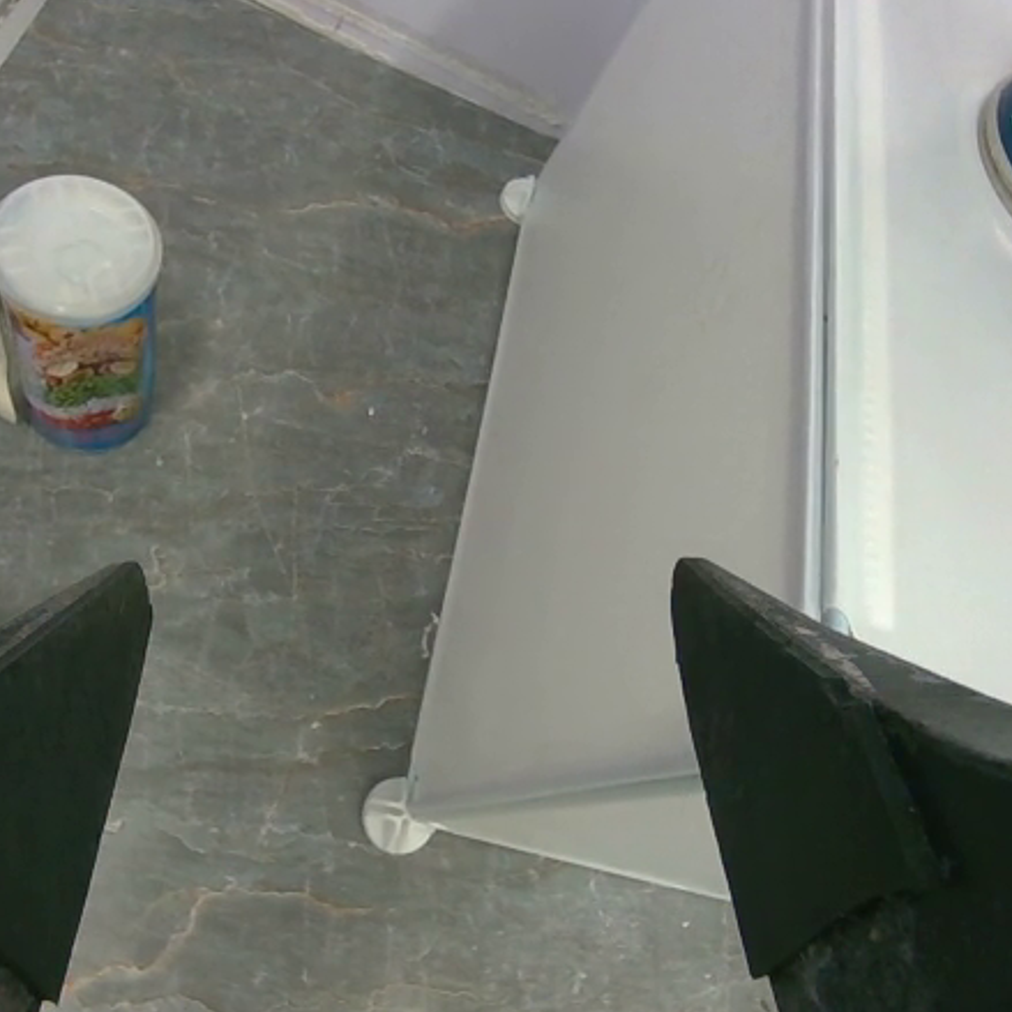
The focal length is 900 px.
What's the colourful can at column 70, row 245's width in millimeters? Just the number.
56

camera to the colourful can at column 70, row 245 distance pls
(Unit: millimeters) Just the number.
352

